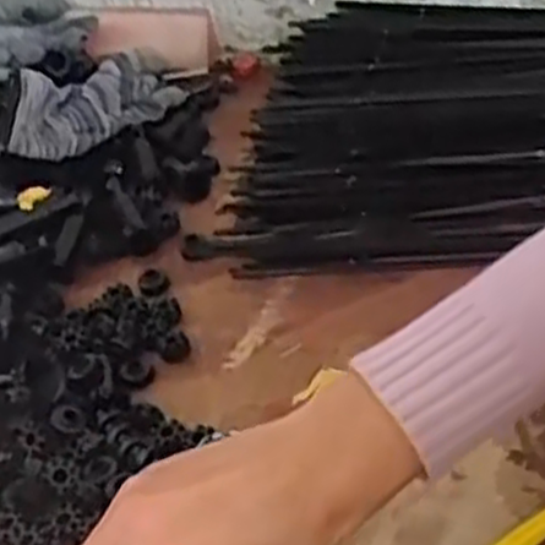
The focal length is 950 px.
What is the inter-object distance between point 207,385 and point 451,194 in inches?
7.74

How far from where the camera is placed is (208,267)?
2.042 ft

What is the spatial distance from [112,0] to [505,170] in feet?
1.284

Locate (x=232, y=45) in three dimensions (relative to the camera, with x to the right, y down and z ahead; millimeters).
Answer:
(-31, -184, 808)

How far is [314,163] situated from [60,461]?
0.854 feet

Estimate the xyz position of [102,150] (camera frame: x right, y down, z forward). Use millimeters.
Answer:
(-121, -87, 719)

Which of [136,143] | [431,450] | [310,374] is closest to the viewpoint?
[431,450]

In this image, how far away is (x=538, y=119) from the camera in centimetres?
61.0

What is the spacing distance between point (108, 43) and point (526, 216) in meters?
0.421

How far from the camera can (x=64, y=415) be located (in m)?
0.526

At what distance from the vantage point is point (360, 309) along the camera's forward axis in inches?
22.18

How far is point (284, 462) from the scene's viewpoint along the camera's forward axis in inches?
14.20

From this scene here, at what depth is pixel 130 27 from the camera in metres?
0.825

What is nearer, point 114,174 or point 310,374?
point 310,374

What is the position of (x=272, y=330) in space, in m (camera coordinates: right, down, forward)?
(0.000, 0.035, 0.573)

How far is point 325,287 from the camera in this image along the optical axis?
0.588m

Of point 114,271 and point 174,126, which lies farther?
point 174,126

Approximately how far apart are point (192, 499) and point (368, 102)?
0.376 metres

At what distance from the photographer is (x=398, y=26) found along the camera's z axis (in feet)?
2.272

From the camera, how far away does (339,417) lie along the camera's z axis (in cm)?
36.6

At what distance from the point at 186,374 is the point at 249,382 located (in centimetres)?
4.2

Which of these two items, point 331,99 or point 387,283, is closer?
point 387,283

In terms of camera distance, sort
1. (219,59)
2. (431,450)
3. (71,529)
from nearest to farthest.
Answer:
1. (431,450)
2. (71,529)
3. (219,59)
